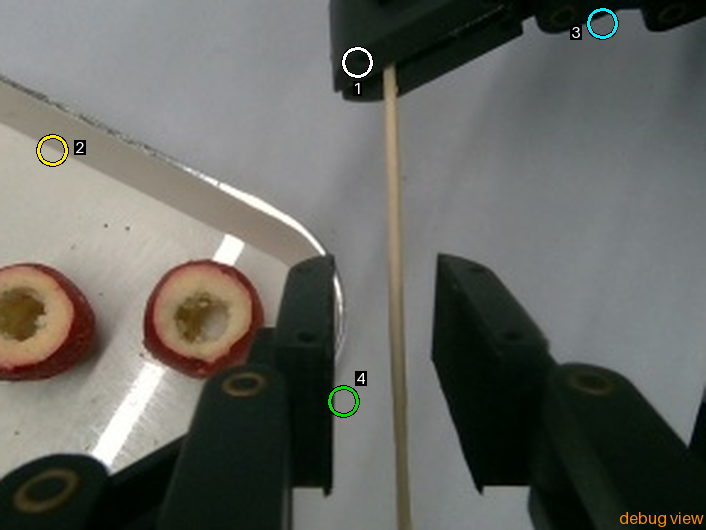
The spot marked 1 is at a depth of 0.11 m.
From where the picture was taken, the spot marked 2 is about 0.16 m away.
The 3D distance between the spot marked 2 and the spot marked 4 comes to 0.12 m.
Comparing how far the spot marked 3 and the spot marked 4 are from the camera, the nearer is the spot marked 4.
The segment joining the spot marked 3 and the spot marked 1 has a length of 0.14 m.
